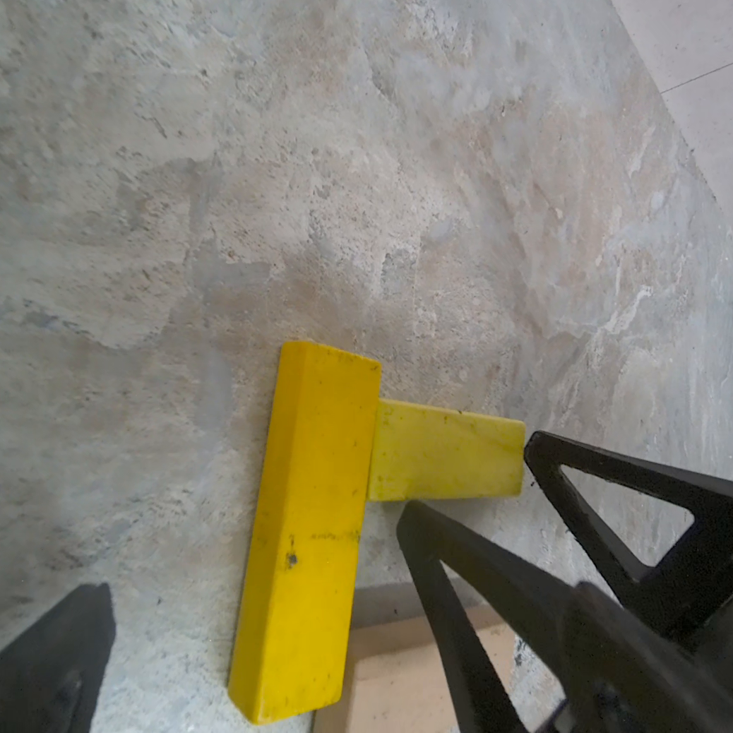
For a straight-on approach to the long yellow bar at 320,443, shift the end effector 0.4 cm to the left and 0.5 cm up.
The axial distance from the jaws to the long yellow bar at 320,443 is 3.8 cm.
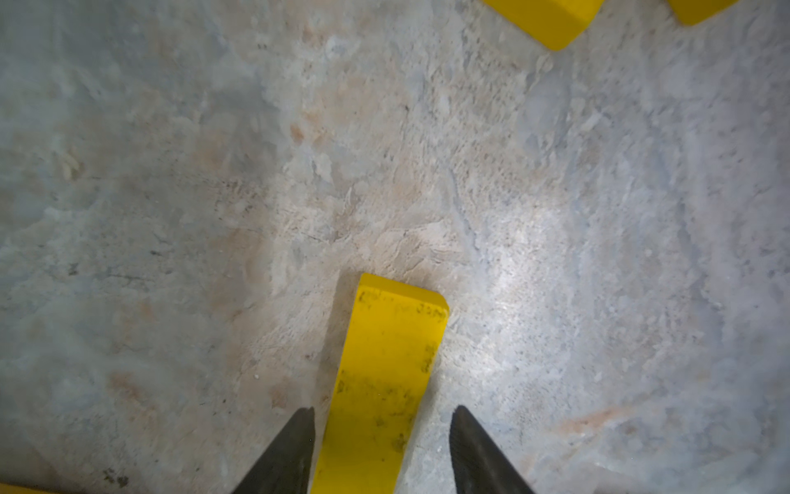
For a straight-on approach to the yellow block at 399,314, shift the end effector 0.5 cm to the right and 3.6 cm up.
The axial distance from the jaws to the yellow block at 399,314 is 0.6 cm.
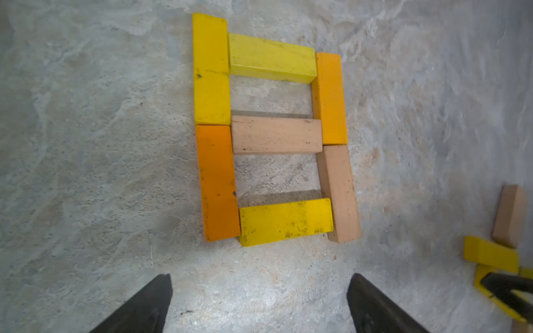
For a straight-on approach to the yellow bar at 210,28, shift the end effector 4.2 cm to the left and 12.1 cm up.
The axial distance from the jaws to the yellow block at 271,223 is 6.1 cm.
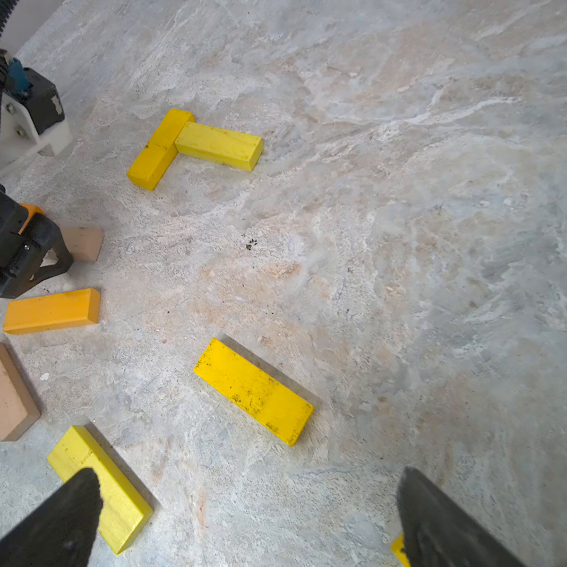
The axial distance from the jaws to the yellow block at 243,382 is 12.5 cm.
